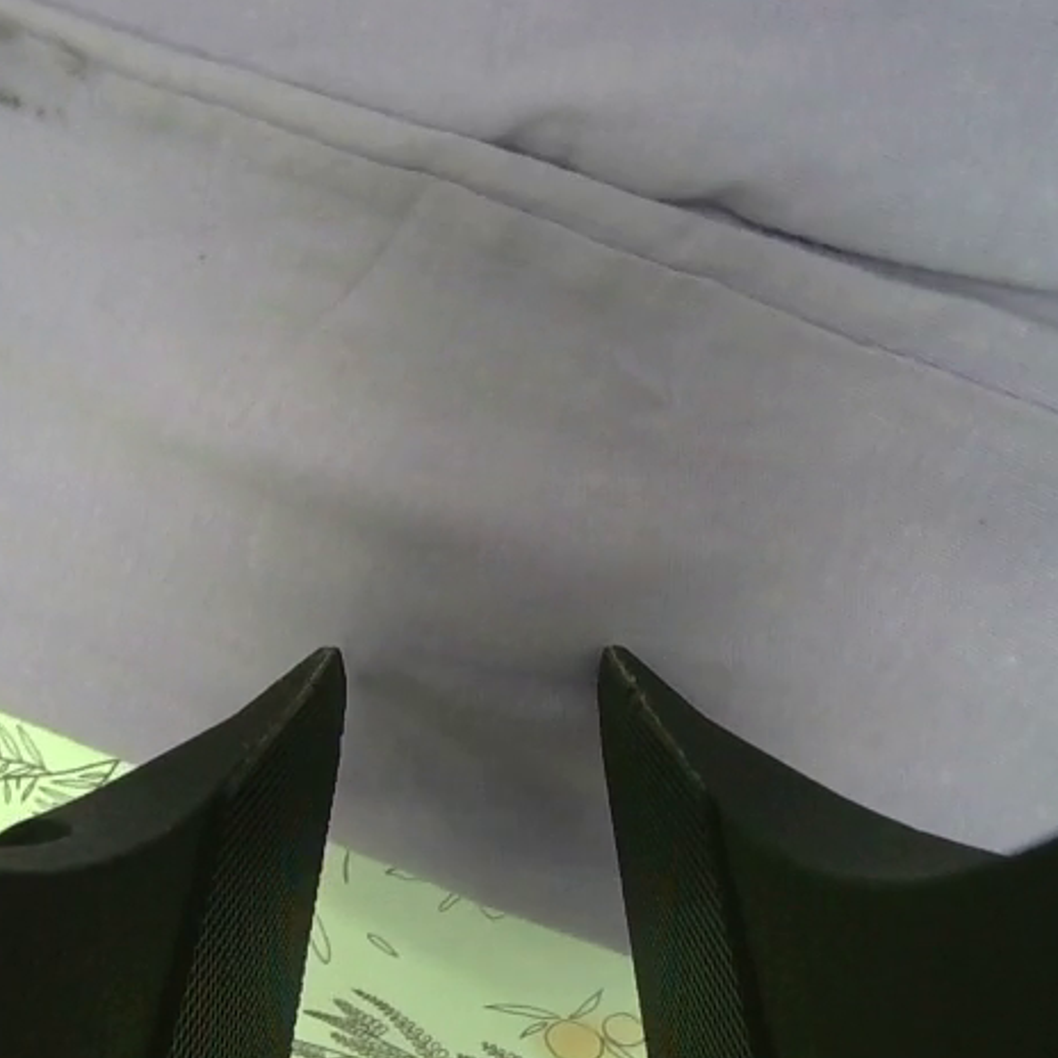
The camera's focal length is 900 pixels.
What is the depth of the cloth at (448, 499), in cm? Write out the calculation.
Physical span ~ 12.6 cm
Endpoints: (348, 843), (547, 165)
Apparent span = sqrt((547 - 348)**2 + (843 - 165)**2) = 707 px
Distance = focal length * physical span / apparent span = 900 * 12.6 / 707 = 16.0 cm
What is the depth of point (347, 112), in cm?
13.5
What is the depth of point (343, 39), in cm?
13.2
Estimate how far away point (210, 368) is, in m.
0.151
